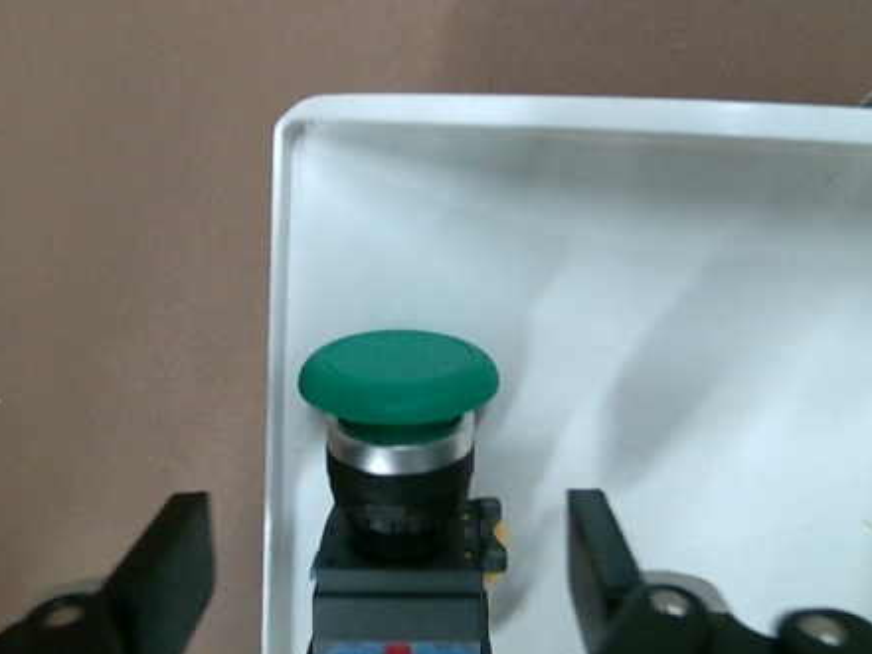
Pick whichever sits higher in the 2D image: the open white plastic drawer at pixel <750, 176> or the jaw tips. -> In the 2D image, the open white plastic drawer at pixel <750, 176> appears higher than the jaw tips.
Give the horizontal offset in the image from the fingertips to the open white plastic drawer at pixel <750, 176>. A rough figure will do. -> Roughly 3 in to the right for the open white plastic drawer at pixel <750, 176>.
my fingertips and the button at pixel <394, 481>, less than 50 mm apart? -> yes
